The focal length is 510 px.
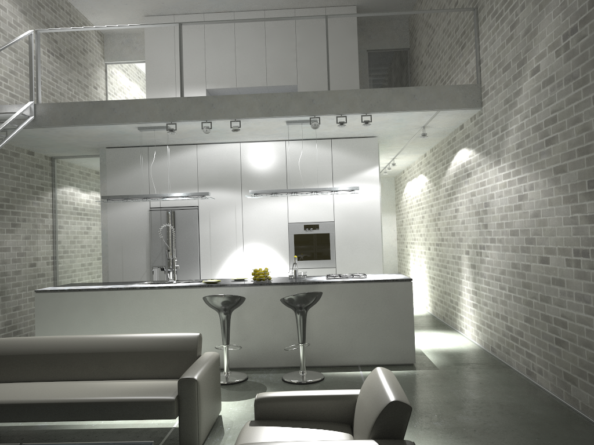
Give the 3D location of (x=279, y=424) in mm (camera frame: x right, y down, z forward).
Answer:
(-102, 1163, 2960)

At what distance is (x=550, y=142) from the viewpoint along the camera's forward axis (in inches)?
177

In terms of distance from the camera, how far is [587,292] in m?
3.96

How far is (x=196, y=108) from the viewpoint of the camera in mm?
6424

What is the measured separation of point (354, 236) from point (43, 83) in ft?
18.7

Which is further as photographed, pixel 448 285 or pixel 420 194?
pixel 420 194

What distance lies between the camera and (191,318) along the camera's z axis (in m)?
5.95

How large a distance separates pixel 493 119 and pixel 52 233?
23.1ft

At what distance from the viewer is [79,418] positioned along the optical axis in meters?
3.55

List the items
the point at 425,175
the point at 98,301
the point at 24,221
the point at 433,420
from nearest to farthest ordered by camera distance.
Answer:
1. the point at 433,420
2. the point at 98,301
3. the point at 24,221
4. the point at 425,175

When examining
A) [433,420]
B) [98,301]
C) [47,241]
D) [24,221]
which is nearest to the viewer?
[433,420]

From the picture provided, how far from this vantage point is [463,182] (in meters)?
7.17

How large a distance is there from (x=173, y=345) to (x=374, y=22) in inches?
346

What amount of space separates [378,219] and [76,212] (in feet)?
16.5

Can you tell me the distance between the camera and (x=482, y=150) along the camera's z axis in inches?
249

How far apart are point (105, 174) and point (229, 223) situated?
2.08 meters

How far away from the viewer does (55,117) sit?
649cm

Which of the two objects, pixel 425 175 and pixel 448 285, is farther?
pixel 425 175

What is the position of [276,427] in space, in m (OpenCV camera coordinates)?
(-0.12, 1.16, 2.91)

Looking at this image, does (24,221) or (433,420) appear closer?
(433,420)

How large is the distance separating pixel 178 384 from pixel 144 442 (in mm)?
518

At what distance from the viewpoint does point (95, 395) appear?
3.63m

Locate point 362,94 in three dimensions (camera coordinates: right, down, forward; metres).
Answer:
(0.81, -1.58, 6.35)
